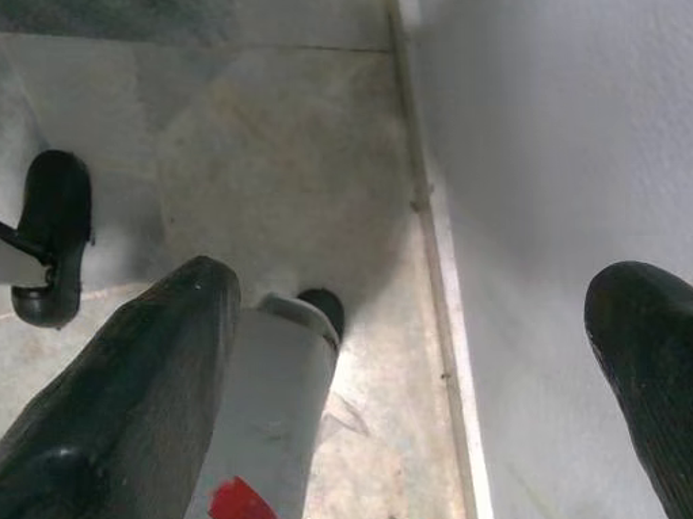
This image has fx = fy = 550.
* **depth reading for the pale marble floor located at (269,163):** 635 mm
* **closest to lens, the surface at (456,339) or the white wall located at (609,110):** the white wall located at (609,110)
* **the surface at (591,134) depth from viewpoint:** 227 mm
